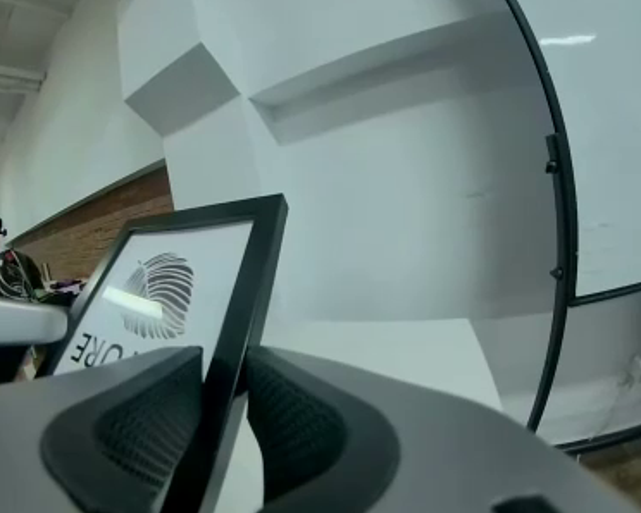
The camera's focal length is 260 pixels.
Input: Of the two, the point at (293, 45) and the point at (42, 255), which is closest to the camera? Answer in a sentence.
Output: Looking at the point at (293, 45) and the point at (42, 255), what sits nearer the lens is the point at (293, 45).
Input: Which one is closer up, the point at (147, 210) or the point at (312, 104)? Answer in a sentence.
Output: Between the point at (312, 104) and the point at (147, 210), the nearer to the camera turns out to be the point at (312, 104).
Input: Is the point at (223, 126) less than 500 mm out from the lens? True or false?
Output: False
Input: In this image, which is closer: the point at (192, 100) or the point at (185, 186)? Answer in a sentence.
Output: Comparing how far the point at (192, 100) and the point at (185, 186) are from the camera, the nearer is the point at (192, 100).
